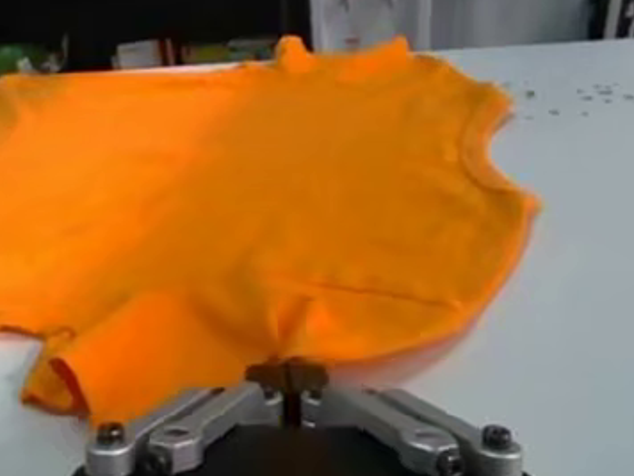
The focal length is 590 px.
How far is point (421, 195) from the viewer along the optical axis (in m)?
0.364

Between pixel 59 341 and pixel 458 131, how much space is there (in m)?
0.309

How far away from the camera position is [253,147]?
0.456 meters

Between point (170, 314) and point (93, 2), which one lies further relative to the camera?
point (93, 2)

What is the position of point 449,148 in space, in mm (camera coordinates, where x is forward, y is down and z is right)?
(414, -61, 89)

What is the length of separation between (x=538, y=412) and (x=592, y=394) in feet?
0.076

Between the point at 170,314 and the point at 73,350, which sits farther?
the point at 170,314

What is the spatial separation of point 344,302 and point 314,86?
33.0 centimetres

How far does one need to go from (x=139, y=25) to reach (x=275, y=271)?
5.991ft

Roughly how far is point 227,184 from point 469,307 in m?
0.199

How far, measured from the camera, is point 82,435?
231 millimetres

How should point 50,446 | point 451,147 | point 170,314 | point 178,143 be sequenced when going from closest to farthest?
point 50,446, point 170,314, point 451,147, point 178,143

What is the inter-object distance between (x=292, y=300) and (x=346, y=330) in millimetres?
28

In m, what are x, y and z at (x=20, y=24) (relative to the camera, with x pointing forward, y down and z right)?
(1.926, -0.736, -1.022)

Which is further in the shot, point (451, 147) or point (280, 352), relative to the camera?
point (451, 147)

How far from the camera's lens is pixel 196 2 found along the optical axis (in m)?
1.824

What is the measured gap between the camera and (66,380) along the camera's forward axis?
232mm

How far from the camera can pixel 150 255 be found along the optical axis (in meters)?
0.331

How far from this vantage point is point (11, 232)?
1.186ft

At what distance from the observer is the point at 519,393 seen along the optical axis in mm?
234

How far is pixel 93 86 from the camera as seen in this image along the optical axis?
0.623 m

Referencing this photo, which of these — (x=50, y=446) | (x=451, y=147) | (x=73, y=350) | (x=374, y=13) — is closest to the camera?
(x=50, y=446)

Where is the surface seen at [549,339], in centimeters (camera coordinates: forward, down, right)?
(25.9, 4.3, 9.7)
